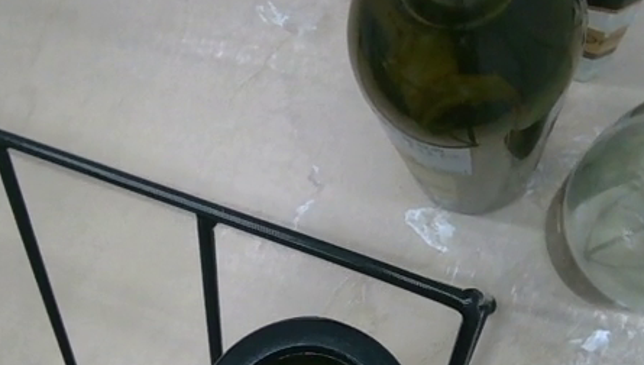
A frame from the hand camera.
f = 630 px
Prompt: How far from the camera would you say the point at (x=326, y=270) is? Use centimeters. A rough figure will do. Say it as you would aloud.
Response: Thirty-nine centimetres

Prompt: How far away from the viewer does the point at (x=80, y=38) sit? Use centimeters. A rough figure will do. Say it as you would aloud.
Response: Forty-six centimetres

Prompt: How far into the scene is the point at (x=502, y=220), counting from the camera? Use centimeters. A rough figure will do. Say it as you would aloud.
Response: Thirty-seven centimetres

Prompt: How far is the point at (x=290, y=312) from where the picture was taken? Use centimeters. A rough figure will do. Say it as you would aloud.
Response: Thirty-nine centimetres

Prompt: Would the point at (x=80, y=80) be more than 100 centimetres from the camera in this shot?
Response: No

